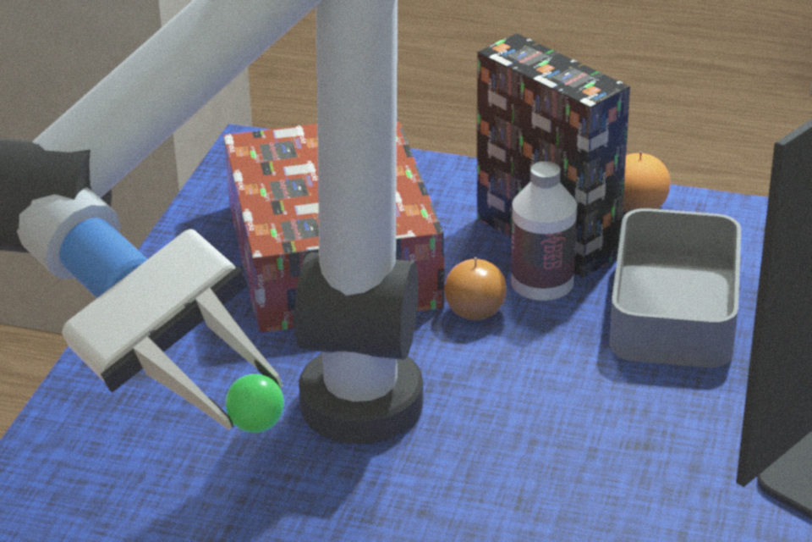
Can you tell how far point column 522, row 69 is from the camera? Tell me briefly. About 189 centimeters.
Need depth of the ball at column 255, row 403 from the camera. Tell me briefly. Roughly 132 centimeters from the viewpoint.
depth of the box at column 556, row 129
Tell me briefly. Depth: 188 centimeters.
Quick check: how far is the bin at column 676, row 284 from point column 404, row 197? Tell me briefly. My estimate is 30 centimeters.
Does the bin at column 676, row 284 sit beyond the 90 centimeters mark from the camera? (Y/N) Y
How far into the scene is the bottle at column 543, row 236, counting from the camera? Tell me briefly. Somewhere near 187 centimeters.
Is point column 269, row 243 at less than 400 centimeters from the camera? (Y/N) Y
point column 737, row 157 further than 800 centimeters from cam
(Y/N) N
